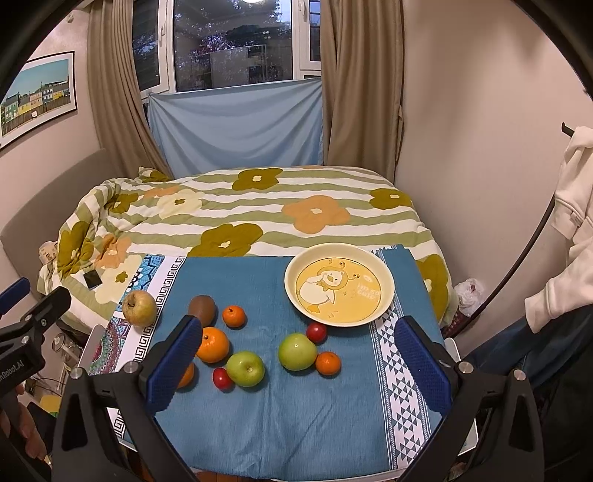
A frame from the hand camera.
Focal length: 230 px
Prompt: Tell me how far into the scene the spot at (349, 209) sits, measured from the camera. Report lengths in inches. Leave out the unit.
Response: 38.7

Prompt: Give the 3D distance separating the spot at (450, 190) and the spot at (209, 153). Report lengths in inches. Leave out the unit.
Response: 62.1

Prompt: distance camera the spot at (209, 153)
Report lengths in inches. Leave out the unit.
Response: 58.8

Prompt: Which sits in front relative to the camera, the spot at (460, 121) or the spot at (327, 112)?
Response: spot at (460, 121)

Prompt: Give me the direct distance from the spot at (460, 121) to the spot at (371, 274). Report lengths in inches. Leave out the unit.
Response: 34.1

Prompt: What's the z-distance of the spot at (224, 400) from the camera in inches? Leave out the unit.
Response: 10.5

